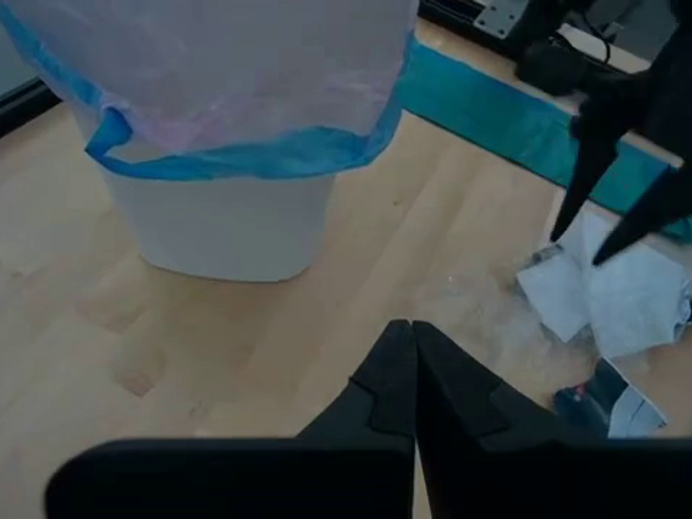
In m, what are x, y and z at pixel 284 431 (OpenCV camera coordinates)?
(-0.042, 0.118, 0.321)

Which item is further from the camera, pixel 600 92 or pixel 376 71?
pixel 600 92

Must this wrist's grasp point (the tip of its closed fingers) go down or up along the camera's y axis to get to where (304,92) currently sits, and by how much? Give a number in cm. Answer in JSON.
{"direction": "up", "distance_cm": 8.6}

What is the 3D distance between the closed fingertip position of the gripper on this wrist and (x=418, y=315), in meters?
0.28

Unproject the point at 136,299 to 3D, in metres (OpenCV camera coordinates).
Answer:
(-0.158, 0.030, 0.361)

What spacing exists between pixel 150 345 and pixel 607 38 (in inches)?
29.31

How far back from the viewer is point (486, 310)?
402 millimetres

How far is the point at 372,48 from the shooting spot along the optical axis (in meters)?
0.18

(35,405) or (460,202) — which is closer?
(35,405)

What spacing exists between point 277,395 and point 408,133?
32.5 centimetres

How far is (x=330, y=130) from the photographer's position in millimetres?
198

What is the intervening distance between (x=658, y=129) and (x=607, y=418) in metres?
0.22

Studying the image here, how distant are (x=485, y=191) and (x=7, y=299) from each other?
1.399ft

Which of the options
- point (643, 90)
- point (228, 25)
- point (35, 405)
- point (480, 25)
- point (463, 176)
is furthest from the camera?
point (480, 25)

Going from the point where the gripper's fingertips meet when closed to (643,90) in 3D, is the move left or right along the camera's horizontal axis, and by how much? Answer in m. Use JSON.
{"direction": "right", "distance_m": 0.146}

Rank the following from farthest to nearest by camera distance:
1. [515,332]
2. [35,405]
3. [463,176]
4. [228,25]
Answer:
[463,176], [515,332], [35,405], [228,25]

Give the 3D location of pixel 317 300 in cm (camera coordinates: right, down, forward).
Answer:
(-2.2, 3.3, 38.3)

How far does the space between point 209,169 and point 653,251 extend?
0.45 meters

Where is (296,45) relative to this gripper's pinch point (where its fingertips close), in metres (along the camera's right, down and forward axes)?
(-0.035, -0.100, 0.066)

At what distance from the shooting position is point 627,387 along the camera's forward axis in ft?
1.14

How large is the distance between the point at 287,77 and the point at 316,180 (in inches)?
4.25

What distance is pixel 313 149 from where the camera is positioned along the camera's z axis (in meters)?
0.20

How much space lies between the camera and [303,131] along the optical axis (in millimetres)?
196

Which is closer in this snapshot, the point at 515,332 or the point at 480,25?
the point at 515,332

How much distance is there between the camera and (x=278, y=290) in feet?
1.26

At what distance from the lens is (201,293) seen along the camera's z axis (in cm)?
37.3

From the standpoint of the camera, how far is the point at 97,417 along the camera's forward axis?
1.018 feet
